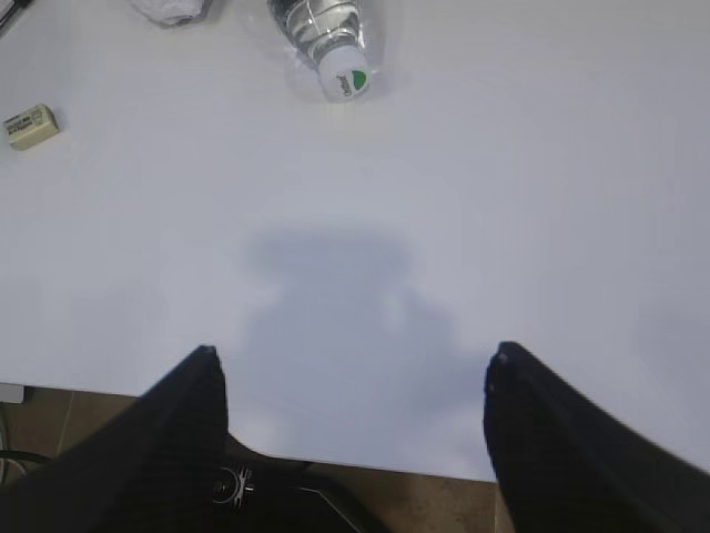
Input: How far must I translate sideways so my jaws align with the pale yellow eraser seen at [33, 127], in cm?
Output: The left-right offset of the pale yellow eraser seen at [33, 127] with respect to the end effector is 22.0 centimeters left.
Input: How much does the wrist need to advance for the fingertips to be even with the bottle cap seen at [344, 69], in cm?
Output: The gripper's remaining advance to be level with the bottle cap seen at [344, 69] is 26.0 centimeters.
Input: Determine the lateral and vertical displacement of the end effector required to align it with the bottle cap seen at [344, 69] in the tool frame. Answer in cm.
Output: To line the gripper up with the bottle cap seen at [344, 69] in its own frame, it should move 0.1 centimeters right and 3.2 centimeters up.
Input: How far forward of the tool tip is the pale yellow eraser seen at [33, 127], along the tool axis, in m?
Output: Looking down the gripper's axis, the fingertips are behind the pale yellow eraser seen at [33, 127] by 0.296 meters.
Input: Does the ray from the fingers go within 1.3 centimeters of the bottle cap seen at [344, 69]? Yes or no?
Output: No
